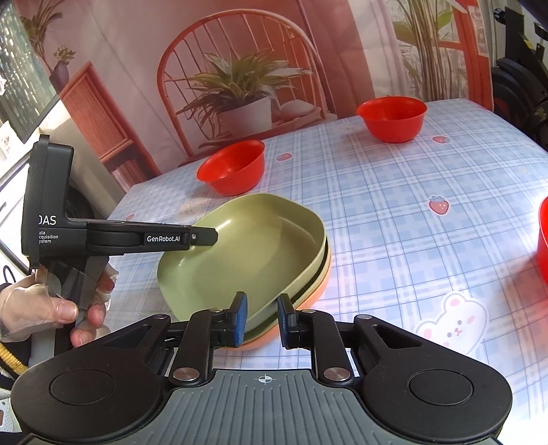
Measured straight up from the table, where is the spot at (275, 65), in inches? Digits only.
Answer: 5.4
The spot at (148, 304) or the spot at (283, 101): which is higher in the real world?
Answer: spot at (283, 101)
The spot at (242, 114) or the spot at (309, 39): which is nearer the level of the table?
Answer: spot at (242, 114)
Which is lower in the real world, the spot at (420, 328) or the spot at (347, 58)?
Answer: spot at (420, 328)
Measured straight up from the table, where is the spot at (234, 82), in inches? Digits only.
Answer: 5.1
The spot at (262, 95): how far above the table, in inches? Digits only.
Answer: 2.9
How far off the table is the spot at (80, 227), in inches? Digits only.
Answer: 6.3
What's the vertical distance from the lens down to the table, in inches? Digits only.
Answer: 8.0
